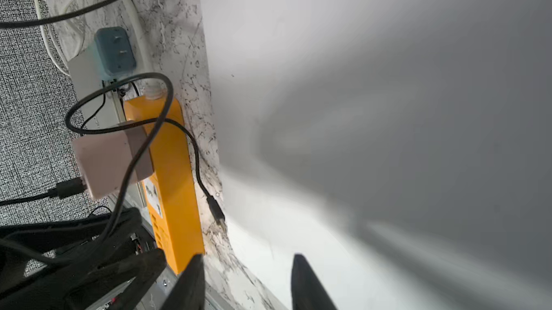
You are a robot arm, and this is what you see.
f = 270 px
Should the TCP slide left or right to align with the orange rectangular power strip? left
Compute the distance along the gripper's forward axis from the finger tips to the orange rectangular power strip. 11.8 cm
